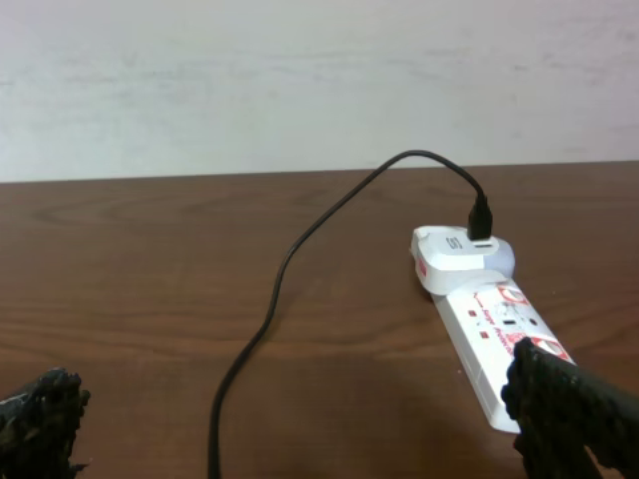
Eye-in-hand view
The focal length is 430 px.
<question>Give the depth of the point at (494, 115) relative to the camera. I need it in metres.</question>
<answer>Estimated at 0.600 metres.</answer>
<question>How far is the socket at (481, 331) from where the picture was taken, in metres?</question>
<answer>0.315 metres, roughly.</answer>
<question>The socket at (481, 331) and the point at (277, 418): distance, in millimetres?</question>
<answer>Straight line: 153 millimetres.</answer>
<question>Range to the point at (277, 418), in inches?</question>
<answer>Approximately 10.9 inches.</answer>
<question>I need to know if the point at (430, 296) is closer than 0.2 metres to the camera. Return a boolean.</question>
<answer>False</answer>
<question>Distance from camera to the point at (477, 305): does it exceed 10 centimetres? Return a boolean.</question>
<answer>True</answer>
